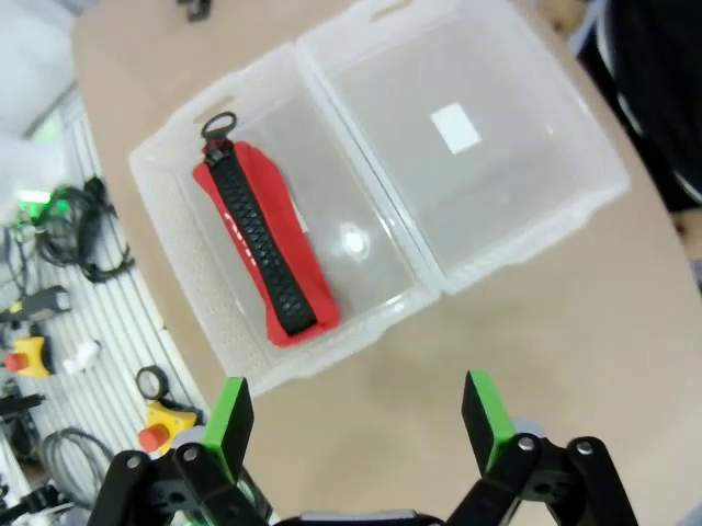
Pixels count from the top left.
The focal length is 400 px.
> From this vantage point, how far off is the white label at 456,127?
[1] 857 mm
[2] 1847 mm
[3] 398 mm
3
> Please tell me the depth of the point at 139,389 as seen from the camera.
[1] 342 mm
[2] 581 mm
2
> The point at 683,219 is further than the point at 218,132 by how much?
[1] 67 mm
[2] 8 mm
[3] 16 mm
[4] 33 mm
1
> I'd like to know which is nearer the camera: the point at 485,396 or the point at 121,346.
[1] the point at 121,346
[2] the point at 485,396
2
